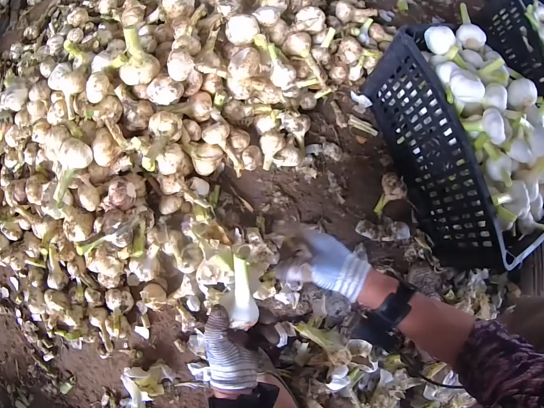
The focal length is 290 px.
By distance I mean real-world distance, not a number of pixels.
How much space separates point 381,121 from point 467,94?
241 mm

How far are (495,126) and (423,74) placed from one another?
14.4cm

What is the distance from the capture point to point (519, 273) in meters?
0.565

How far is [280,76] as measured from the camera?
48.1 centimetres

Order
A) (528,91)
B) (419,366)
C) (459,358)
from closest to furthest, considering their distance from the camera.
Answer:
(459,358) → (528,91) → (419,366)

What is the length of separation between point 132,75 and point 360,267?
439 mm

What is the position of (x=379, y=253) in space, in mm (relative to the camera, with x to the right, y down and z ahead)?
(222, 100, 567)

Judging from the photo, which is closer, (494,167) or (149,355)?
(494,167)

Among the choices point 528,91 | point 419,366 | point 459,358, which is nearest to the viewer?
point 459,358

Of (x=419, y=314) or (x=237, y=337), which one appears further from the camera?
(x=237, y=337)

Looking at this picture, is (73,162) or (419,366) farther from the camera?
(419,366)

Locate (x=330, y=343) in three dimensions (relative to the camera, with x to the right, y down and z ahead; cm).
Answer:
(11.2, 26.3, 50.3)

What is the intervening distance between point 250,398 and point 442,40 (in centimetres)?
64.5

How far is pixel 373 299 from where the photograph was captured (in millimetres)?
339

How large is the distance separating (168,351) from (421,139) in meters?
0.638

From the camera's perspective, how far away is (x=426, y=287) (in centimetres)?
51.8

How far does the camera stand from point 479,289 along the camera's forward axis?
1.780ft

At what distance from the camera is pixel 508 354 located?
0.207m

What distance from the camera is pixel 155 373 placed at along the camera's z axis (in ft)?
1.581

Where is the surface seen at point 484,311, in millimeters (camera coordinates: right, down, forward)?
(509, 249, 523)

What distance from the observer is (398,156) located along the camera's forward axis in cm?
57.4

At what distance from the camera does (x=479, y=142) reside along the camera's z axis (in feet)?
1.220

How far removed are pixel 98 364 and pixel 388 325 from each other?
1.865 feet
